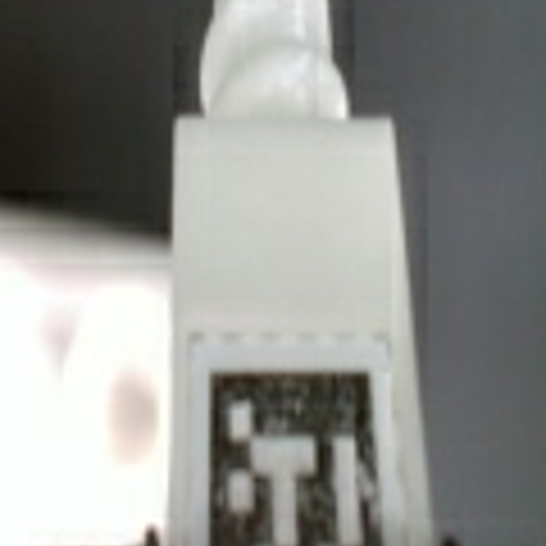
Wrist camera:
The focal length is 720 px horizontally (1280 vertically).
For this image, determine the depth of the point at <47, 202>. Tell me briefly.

Roughly 211mm from the viewpoint.

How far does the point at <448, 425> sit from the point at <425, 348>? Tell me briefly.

Roughly 17mm in a straight line.

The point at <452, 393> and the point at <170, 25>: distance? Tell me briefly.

Straight line: 113mm.

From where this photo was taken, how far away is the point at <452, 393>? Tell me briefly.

It's roughly 239mm from the lens.

